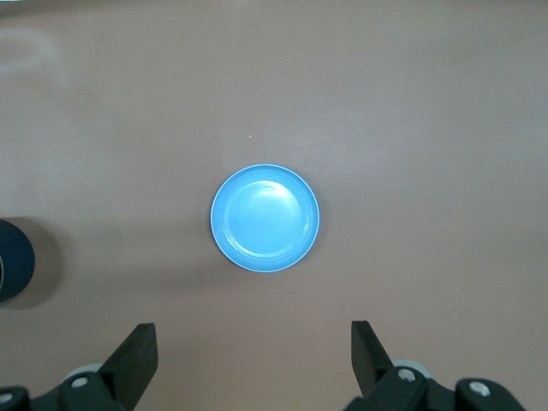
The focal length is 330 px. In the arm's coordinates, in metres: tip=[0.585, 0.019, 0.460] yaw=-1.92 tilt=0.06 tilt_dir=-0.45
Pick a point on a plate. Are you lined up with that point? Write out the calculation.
Plate: at (265, 211)
Where the gripper would land: (266, 224)
Gap right in the image ≈ -0.001 m
Gap up in the image ≈ 0.023 m
Image right, in the arm's axes = (cos(yaw), sin(yaw)) = (cos(-1.92), sin(-1.92)) = (-0.342, -0.940)
Image up, in the arm's axes = (-sin(yaw), cos(yaw)) = (0.940, -0.342)
Move = gap right × image right + gap up × image up = -0.001 × (-0.342, -0.940) + 0.023 × (0.940, -0.342) = (0.022, -0.007) m
New position = tip + move = (0.585, 0.019) + (0.022, -0.007) = (0.607, 0.012) m
Length of the move = √(0.022² + (-0.007)²) = 0.023 m
Lined up (within 0.02 m)? 0.023 ≥ 0.02, so no
